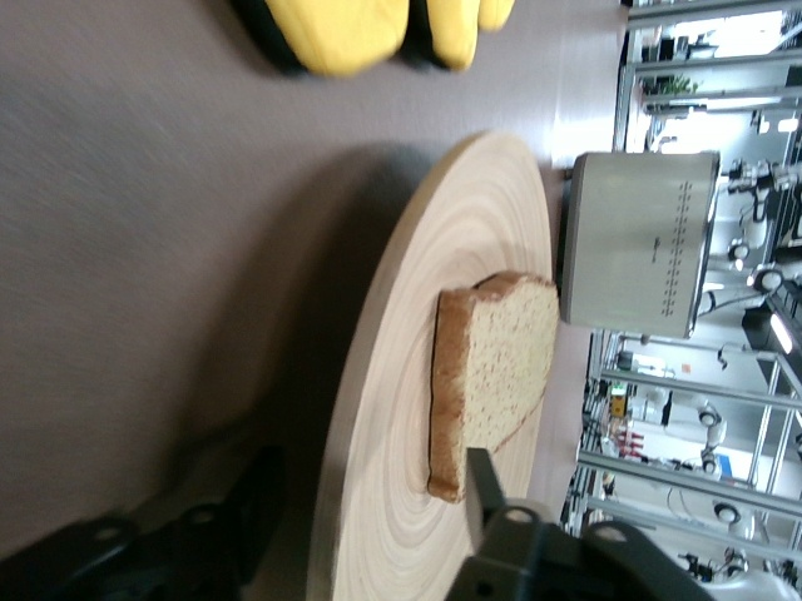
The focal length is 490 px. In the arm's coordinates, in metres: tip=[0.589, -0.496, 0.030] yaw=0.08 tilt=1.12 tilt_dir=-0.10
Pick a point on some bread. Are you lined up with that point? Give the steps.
Bread: at (495, 376)
Going straight down, the gripper lands at: (297, 466)
Gap right in the picture ≈ 0.135 m
Gap up in the picture ≈ -0.010 m, after correcting for the viewing angle (in raw pixels, the point is above the landing spot)
Picture right, in the arm's axes = (cos(yaw), sin(yaw)) = (cos(0.08), sin(0.08)) = (0.997, 0.080)
Picture up, in the arm's axes = (-sin(yaw), cos(yaw)) = (-0.080, 0.997)
Move = gap right × picture right + gap up × picture up = 0.135 × (0.997, 0.080) + (-0.010) × (-0.080, 0.997) = (0.135, 0.001) m
Target = tip + move = (0.589, -0.496) + (0.135, 0.001) = (0.724, -0.495) m
Length of the move = √(0.135² + 0.001²) = 0.135 m
Lined up (within 0.02 m)? 0.135 ≥ 0.02, so no
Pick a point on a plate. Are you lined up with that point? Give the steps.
Plate: at (414, 376)
Going straight down, the gripper lands at: (297, 466)
Gap right in the picture ≈ 0.072 m
Gap up in the picture ≈ 0.010 m
Picture right, in the arm's axes = (cos(yaw), sin(yaw)) = (cos(0.08), sin(0.08)) = (0.997, 0.080)
Picture up, in the arm's axes = (-sin(yaw), cos(yaw)) = (-0.080, 0.997)
Move = gap right × picture right + gap up × picture up = 0.072 × (0.997, 0.080) + 0.010 × (-0.080, 0.997) = (0.071, 0.016) m
Target = tip + move = (0.589, -0.496) + (0.071, 0.016) = (0.660, -0.480) m
Length of the move = √(0.071² + 0.016²) = 0.073 m
Lined up (within 0.02 m)? 0.073 ≥ 0.02, so no
